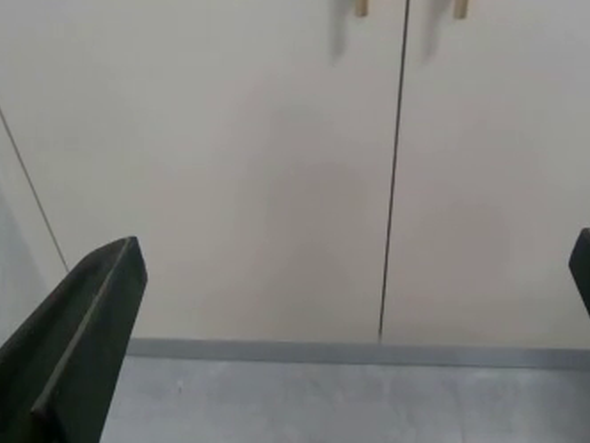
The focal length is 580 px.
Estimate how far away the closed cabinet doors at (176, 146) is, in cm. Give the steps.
Actual size ≈ 38.3 cm
Opposite edges: (16, 146), (391, 146)
Size in the image = 391 − 16 = 375 px
Depth = focal length × actual size ÷ size in the image = 580 × 38.3 ÷ 375 = 59.2 cm
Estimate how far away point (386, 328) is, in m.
0.770
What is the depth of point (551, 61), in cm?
50.5
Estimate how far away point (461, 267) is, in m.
0.687
